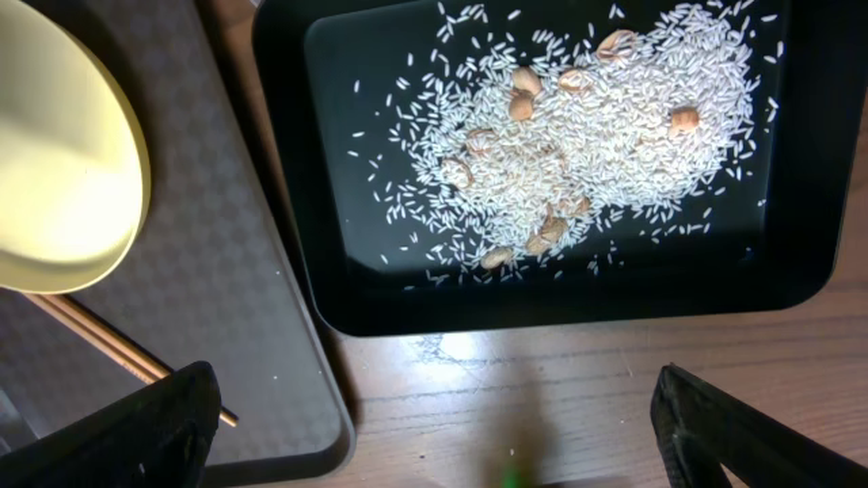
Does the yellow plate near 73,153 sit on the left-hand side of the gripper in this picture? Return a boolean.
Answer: true
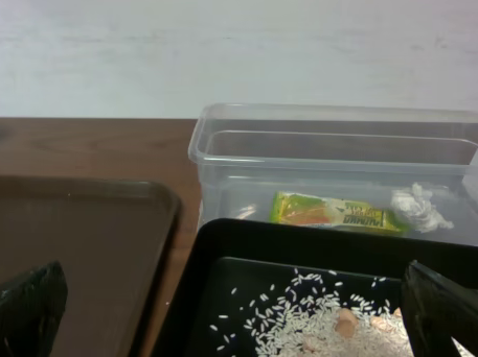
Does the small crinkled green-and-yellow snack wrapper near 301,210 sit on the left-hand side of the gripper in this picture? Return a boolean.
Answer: false
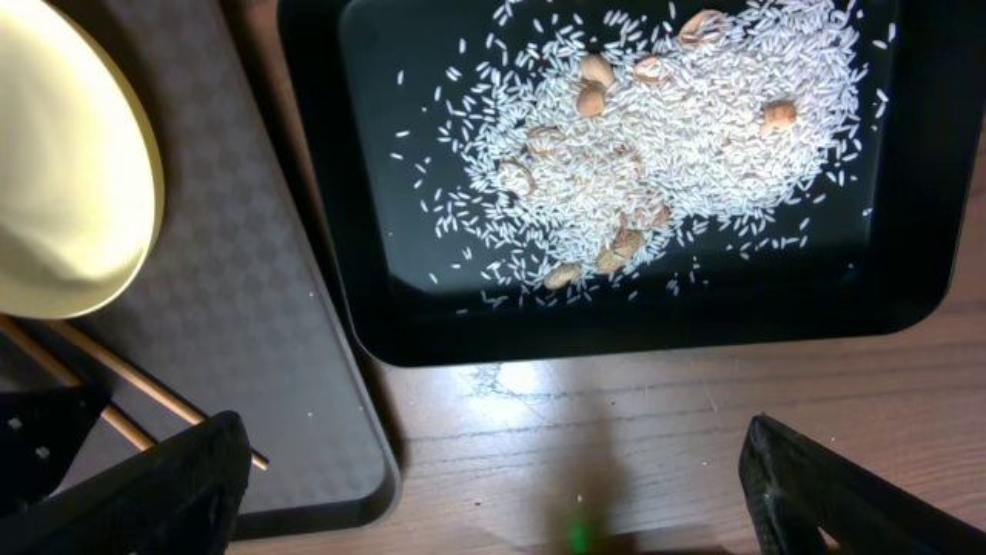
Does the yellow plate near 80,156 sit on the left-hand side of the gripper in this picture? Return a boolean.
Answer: true
